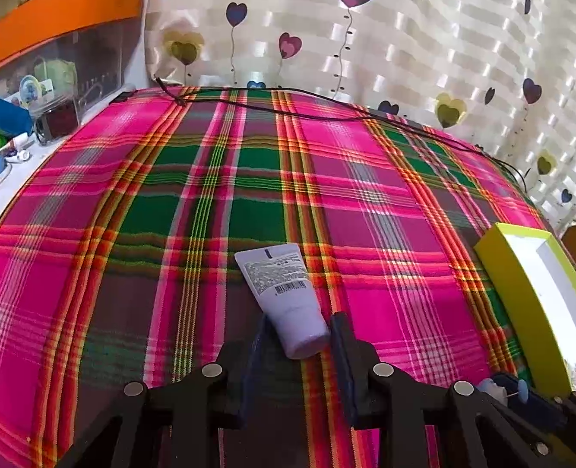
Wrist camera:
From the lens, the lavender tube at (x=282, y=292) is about 13 cm away.
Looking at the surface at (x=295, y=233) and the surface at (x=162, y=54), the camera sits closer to the surface at (x=295, y=233).
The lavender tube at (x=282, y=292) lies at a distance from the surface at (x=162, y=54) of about 42 cm.
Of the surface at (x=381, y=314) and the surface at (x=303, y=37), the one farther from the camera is the surface at (x=303, y=37).
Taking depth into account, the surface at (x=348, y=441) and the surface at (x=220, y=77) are 50 cm apart.
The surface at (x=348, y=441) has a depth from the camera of 9 cm.
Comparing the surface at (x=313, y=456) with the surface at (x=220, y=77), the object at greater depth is the surface at (x=220, y=77).
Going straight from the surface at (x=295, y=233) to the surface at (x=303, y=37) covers 38 cm.
